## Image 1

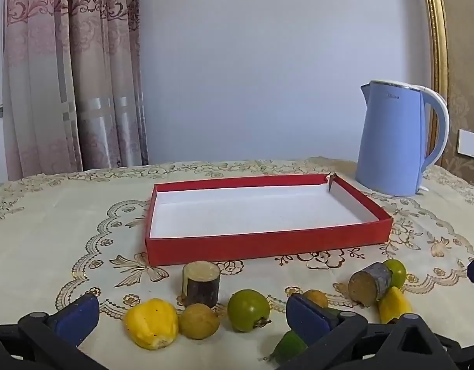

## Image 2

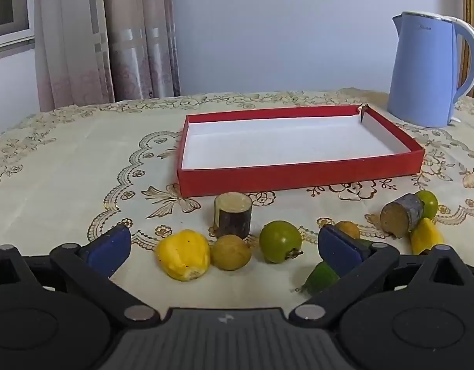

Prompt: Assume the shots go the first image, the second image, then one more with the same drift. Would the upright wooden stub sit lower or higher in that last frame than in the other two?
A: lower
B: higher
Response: B

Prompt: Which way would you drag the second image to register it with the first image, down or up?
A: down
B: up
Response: A

